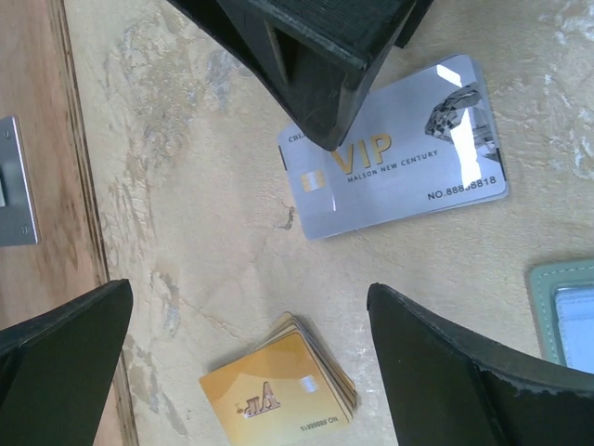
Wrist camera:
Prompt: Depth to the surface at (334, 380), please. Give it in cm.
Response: 21 centimetres

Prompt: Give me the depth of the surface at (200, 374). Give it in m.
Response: 0.26 metres

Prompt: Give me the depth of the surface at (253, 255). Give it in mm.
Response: 226 millimetres

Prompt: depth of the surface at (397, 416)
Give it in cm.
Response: 12 centimetres

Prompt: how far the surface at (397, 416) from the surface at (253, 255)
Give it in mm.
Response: 127 millimetres

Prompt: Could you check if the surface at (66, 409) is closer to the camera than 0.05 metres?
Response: Nope

